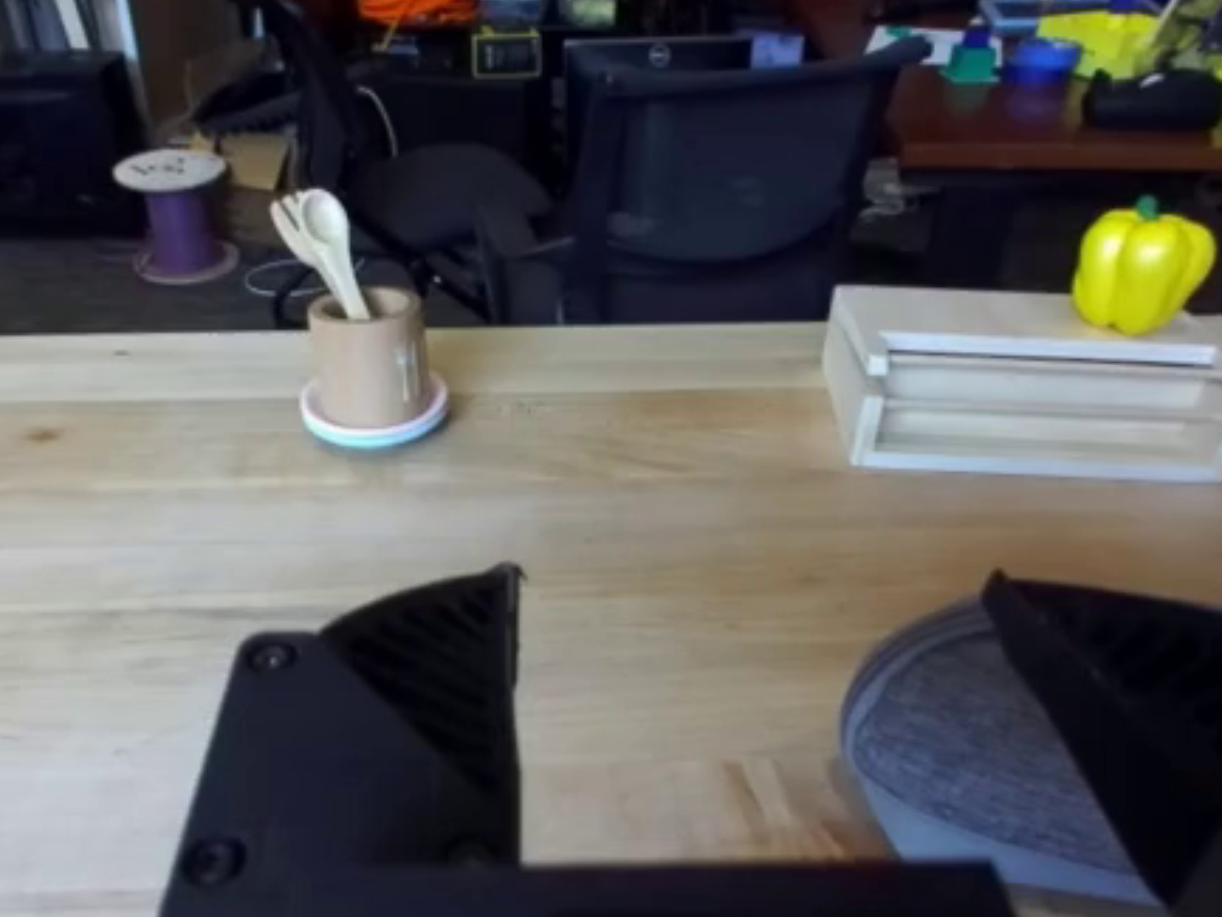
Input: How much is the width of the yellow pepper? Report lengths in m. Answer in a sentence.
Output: The width across the yellow pepper works out to 0.058 m.
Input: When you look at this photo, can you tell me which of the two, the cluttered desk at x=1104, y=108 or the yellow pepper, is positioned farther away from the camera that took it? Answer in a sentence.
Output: Between the cluttered desk and the yellow pepper, the object deeper in the scene is the cluttered desk.
